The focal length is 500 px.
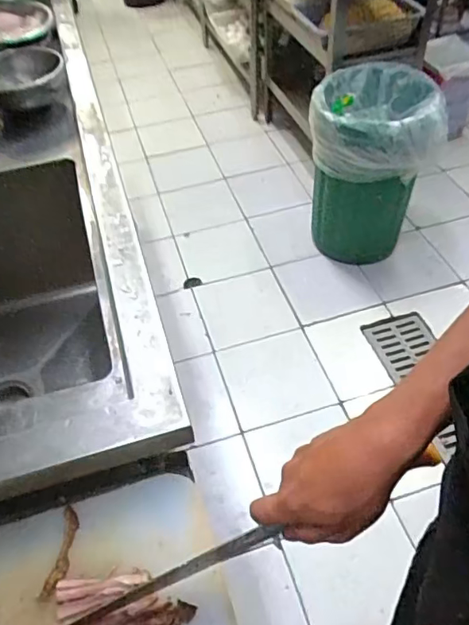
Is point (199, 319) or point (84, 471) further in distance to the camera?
point (199, 319)

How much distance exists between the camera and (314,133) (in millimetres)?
1545

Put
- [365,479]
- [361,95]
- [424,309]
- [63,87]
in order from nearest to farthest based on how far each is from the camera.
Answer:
[365,479] → [63,87] → [361,95] → [424,309]

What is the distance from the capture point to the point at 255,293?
5.672ft

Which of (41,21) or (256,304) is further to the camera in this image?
(256,304)

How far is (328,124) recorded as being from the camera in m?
1.46

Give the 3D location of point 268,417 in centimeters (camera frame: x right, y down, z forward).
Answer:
(10.0, 31.2, 148.5)

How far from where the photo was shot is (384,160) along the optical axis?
144.2cm

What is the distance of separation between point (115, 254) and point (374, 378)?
42.05 inches

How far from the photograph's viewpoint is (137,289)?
0.61 metres

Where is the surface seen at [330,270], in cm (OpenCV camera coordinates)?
(34.7, -15.1, 182.1)

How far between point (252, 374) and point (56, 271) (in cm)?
72.2

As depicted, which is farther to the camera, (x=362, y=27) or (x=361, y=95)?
(x=362, y=27)

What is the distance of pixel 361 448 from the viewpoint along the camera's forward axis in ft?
1.23

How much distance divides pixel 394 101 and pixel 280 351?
0.82 m

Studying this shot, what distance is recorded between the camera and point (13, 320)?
101.1 cm

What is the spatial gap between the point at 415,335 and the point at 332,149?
632mm

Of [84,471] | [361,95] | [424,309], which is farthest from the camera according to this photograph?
[424,309]

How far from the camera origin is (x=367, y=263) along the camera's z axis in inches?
72.58

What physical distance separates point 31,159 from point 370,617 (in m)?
1.15

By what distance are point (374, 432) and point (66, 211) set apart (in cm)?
77.6

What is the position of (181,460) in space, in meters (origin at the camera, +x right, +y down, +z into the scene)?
(-0.058, 0.163, 0.554)

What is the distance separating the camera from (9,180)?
35.32 inches
